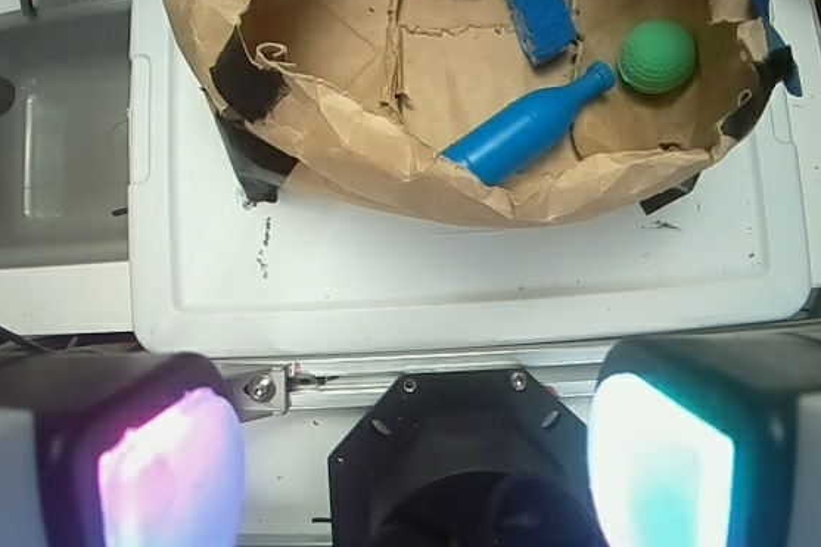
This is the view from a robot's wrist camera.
Question: If the image centre were the origin and the x-axis pointed left, would the ball's x value be positive or negative?
Answer: Negative.

Question: Suppose a fan blew on the ball from the side that faces away from the centre of the picture. Which way would it get pushed, left or right?
Answer: Left.

